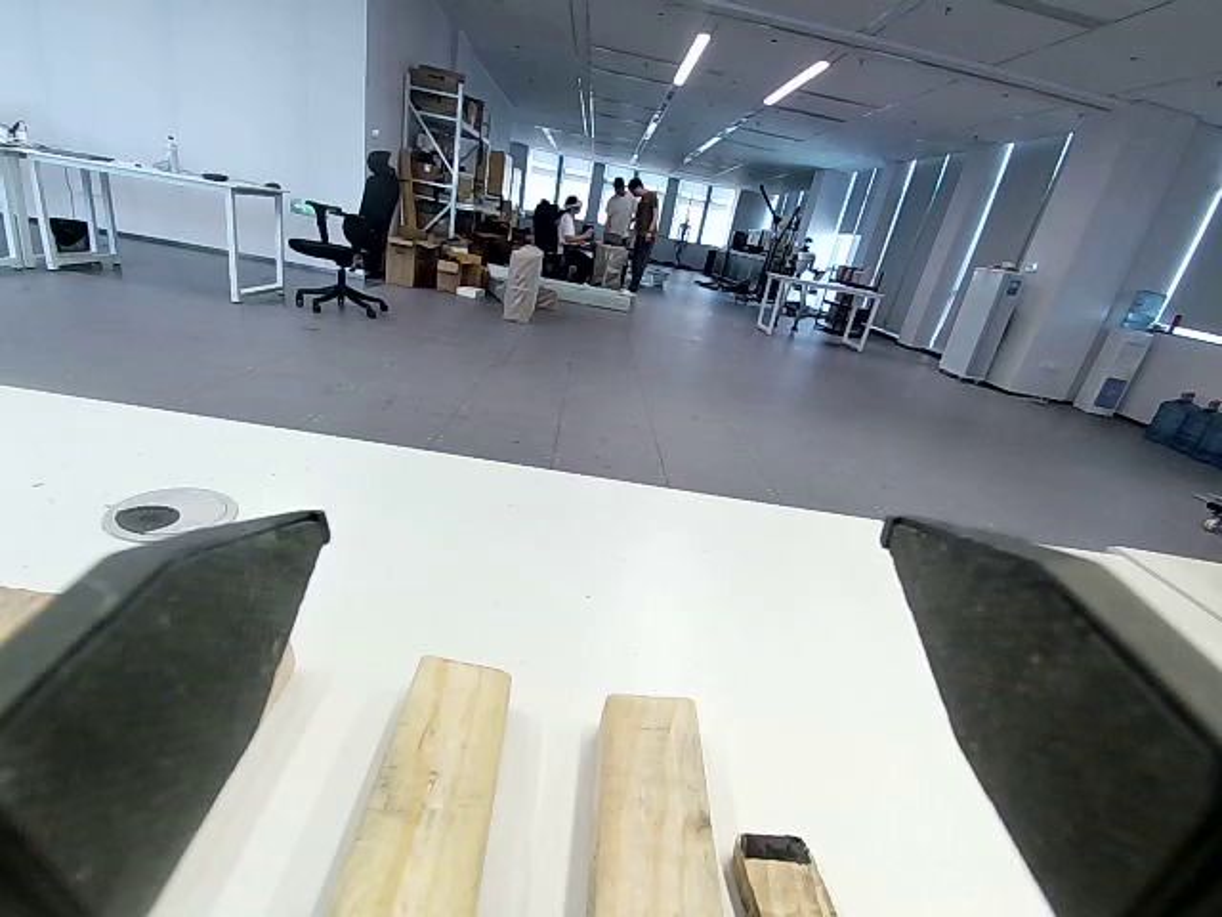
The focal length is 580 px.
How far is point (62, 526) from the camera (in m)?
0.28
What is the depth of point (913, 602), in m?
0.09
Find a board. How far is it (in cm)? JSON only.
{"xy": [655, 854], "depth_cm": 17.0}
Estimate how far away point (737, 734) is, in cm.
23.9
